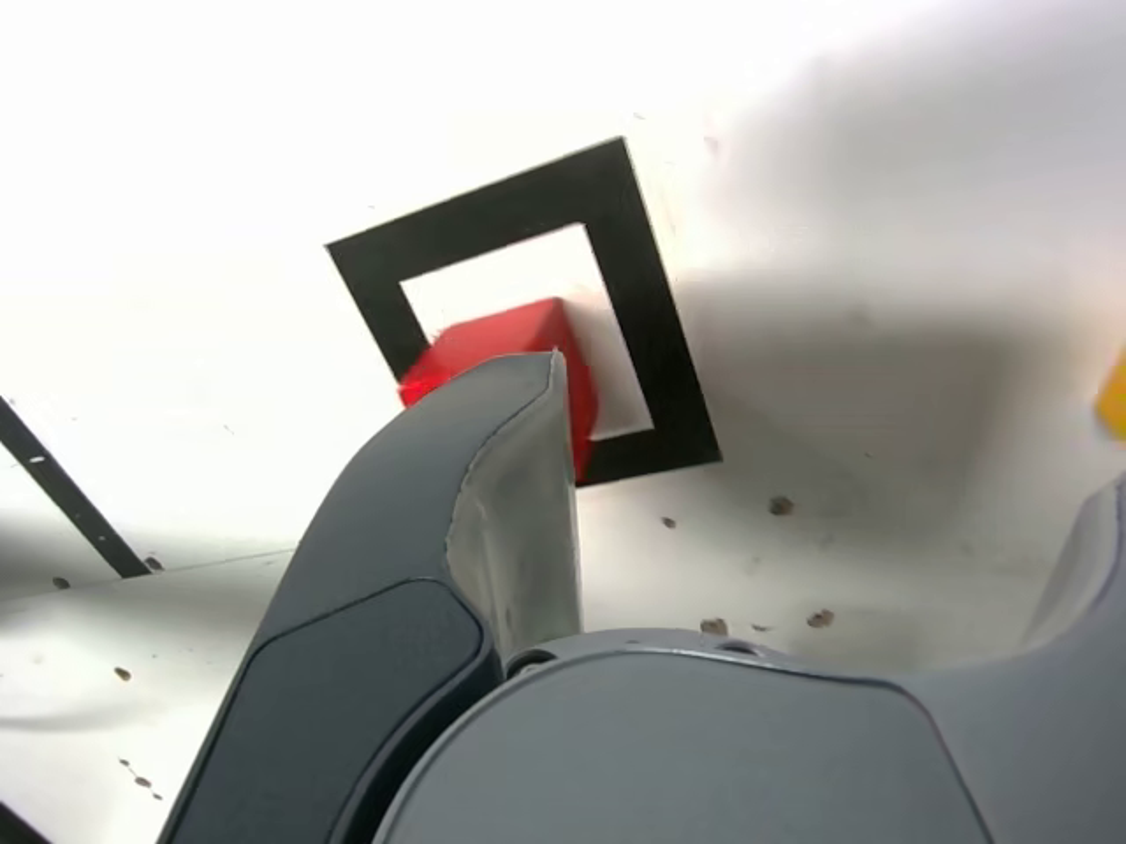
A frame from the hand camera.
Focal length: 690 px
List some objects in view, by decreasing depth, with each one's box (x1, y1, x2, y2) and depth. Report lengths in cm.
- red block: [399, 299, 598, 478], 19.3 cm
- yellow object: [1096, 353, 1126, 440], 19.0 cm

